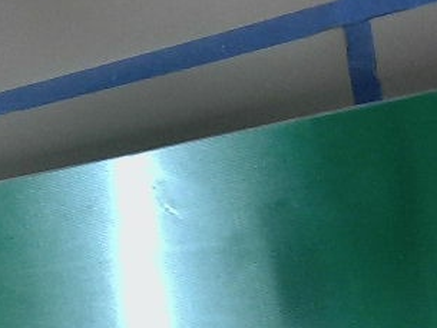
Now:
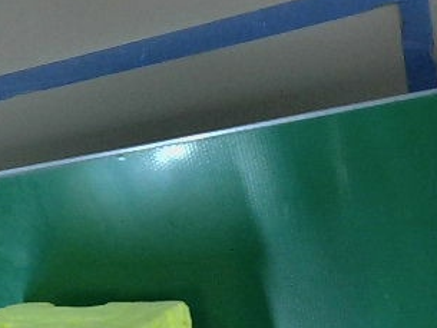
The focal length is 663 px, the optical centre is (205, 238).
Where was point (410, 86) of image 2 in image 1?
[356, 101]
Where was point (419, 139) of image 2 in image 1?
[349, 150]
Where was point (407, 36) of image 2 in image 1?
[352, 56]
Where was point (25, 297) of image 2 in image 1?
moved
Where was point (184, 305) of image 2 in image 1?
moved
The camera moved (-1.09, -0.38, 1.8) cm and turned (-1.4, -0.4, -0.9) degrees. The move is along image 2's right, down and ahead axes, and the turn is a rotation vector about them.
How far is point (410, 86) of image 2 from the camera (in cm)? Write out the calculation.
Match in image 1: (356, 101)
Lens distortion: small
With the camera's turn undone = (356, 101) rotated by (1.4, 0.4, 0.9) degrees = (364, 86)
Disparity in x = 364 - 410 = -46 px
Pixels from centre = 364 - 205 = 159 px
Depth = (focal length · move right - pixels from centre · move ahead) / disparity = (663 · (-1.09) - 159 · 1.8) / (-46) = (-722.67 - 286.2) / (-46) = -1008.87 / (-46) = 21.9 cm
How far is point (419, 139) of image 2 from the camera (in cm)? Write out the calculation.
Match in image 1: (349, 150)
Lens distortion: small
With the camera's turn undone = (349, 150) rotated by (1.4, 0.4, 0.9) degrees = (356, 136)
Disparity in x = 356 - 419 = -63 px
Pixels from centre = 356 - 205 = 151 px
Depth = (focal length · move right - pixels from centre · move ahead) / disparity = (663 · (-1.09) - 151 · 1.8) / (-63) = (-722.67 - 271.8) / (-63) = -994.47 / (-63) = 15.8 cm
